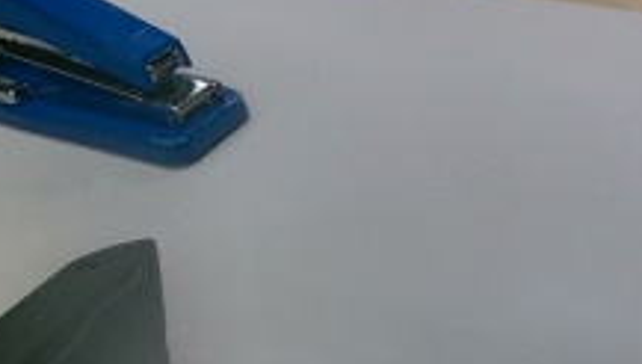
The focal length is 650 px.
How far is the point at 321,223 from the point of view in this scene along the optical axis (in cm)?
22.4

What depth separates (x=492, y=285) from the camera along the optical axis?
192 mm

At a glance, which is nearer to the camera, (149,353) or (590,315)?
(149,353)

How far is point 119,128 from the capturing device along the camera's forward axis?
0.871ft

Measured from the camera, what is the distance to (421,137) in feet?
0.862

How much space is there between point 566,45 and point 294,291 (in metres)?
0.207

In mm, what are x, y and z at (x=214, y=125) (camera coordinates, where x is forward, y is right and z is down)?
(266, -42, -22)

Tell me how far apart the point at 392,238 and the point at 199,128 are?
0.093 metres

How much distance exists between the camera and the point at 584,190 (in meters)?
0.225

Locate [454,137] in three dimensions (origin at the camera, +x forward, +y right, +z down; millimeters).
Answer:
(261, 55, -18)

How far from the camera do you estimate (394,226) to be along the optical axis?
219 millimetres

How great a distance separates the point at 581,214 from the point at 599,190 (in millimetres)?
16

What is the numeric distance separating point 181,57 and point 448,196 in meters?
0.122

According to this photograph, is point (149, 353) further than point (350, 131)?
No

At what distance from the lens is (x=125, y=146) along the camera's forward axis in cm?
26.3

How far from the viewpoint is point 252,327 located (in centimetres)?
18.9

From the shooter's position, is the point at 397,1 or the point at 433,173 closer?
the point at 433,173
